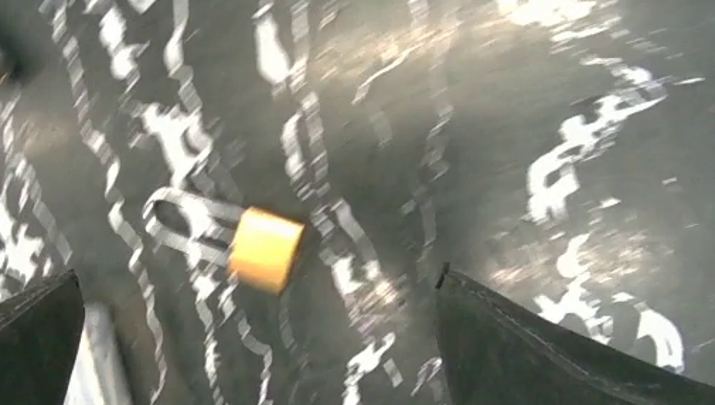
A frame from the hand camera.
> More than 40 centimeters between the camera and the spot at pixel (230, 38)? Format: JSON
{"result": false}
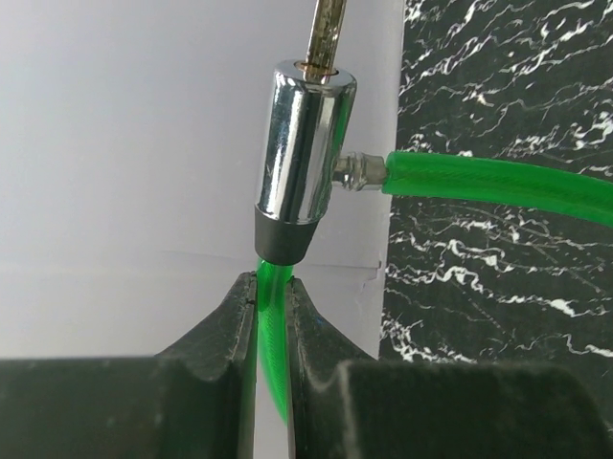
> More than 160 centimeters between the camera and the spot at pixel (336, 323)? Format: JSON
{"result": false}
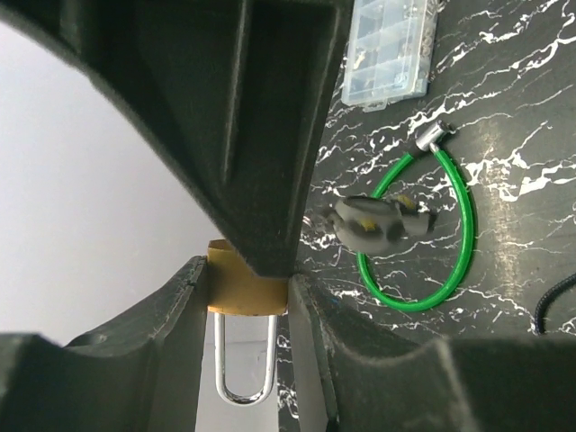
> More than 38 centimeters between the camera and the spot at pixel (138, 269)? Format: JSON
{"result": true}
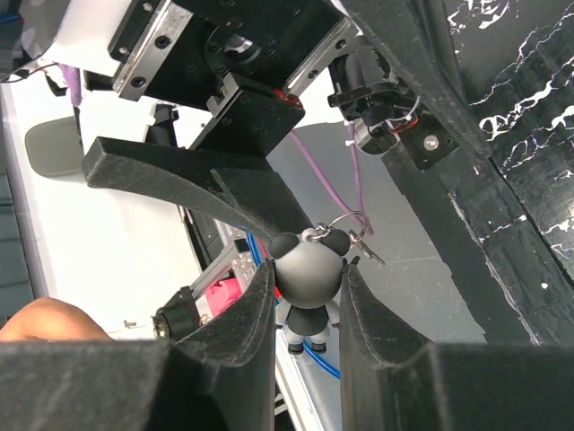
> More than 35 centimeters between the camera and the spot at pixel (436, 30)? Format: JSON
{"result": false}
